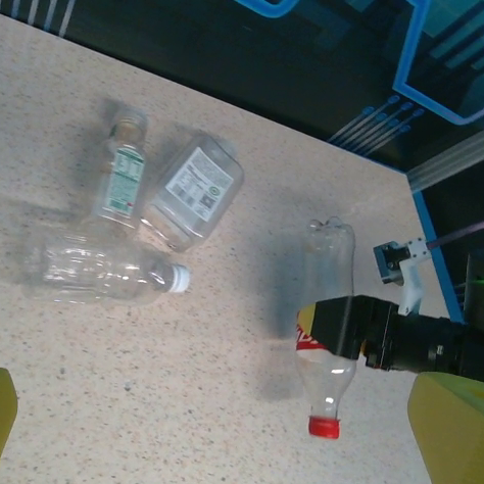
If you cropped rows off the top of the photo one at a time, which of the green label at [122, 184] or the white cap at [180, 279] would disappear first?
Answer: the green label
Assuming x increases rightward, does the green label at [122, 184] have a smaller x-coordinate than the image's centre pixel?
Answer: yes
If the gripper ignored the item closer to the image's top edge, which of the green label at [122, 184] or the white cap at [180, 279] would it pick?
Answer: the white cap
